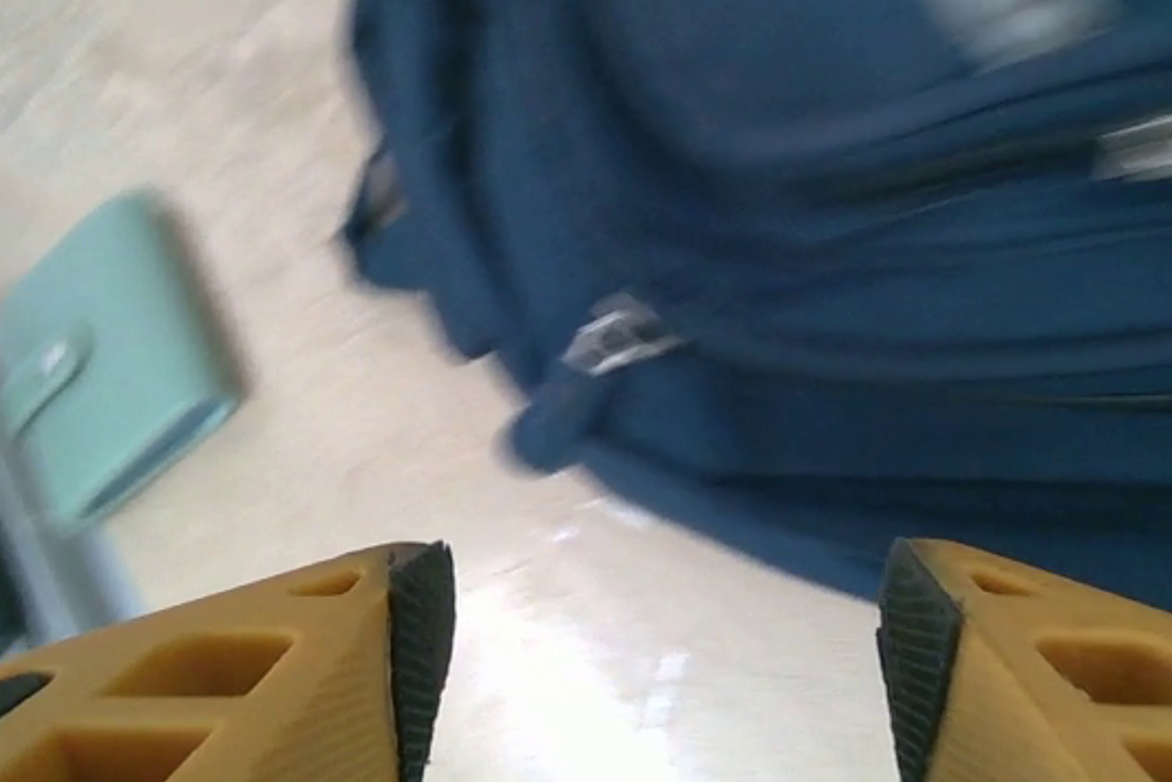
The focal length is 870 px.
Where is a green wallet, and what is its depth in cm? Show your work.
Location: (122, 374)
Edge pixels: (2, 406), (211, 311)
Size in pixels = √((211 − 2)² + (406 − 311)²) = 230 px
Real size ≈ 8.0 cm
Depth = focal length × real size ÷ size in pixels = 870 × 8.0 ÷ 230 = 30.3 cm
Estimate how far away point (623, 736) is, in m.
0.224
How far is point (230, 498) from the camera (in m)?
0.291
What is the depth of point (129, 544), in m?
0.301
